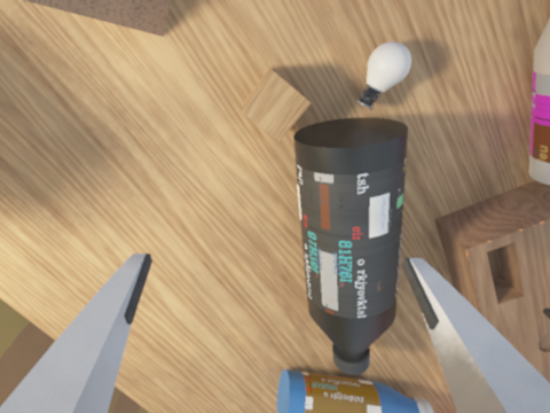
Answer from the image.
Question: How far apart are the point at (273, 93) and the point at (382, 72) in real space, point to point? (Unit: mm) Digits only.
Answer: 64

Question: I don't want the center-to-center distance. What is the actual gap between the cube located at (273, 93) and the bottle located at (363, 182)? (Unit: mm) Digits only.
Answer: 5

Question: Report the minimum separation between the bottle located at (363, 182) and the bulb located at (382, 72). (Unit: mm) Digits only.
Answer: 6

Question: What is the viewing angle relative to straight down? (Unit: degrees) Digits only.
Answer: 26

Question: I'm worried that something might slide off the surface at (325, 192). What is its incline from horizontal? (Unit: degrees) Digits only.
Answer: 36

